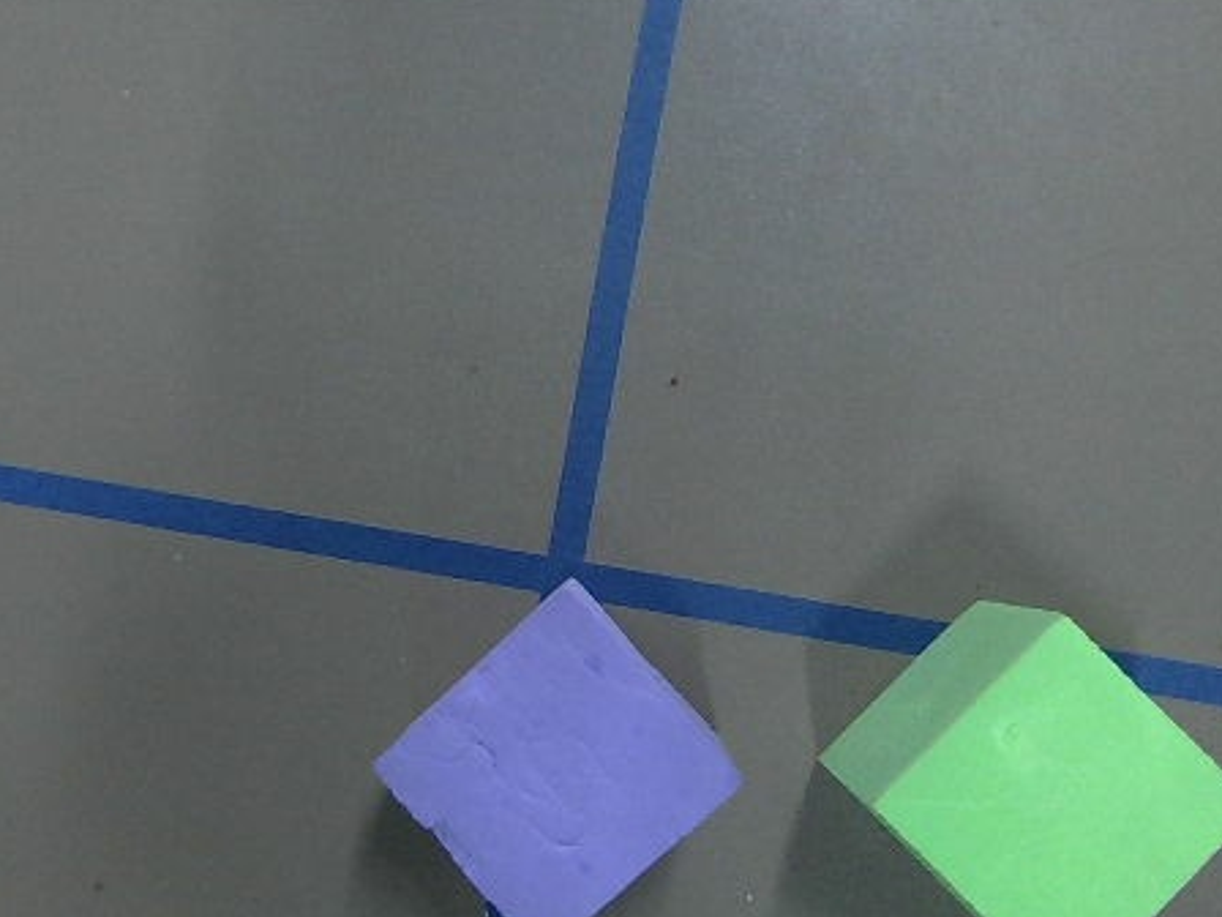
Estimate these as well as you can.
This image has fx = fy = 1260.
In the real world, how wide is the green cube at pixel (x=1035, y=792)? 7.9 cm
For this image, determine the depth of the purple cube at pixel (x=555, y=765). 28.1 cm
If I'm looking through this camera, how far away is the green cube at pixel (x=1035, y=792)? 27.4 cm
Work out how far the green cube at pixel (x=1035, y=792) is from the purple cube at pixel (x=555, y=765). 10.5 cm
